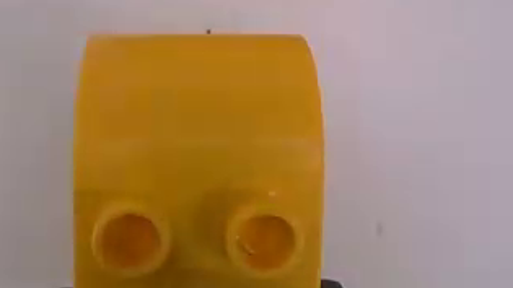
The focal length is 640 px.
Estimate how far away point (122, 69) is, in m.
0.09
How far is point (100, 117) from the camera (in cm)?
8.3
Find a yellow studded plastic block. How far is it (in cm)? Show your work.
Position in the image: (197, 160)
Edges: (75, 241), (320, 241)
Size in pixels = 320 − 75 = 245 px
Actual size ≈ 3.2 cm
Depth = focal length × actual size / size in pixels = 640 × 3.2 / 245 = 8.4 cm
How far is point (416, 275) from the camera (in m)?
0.14
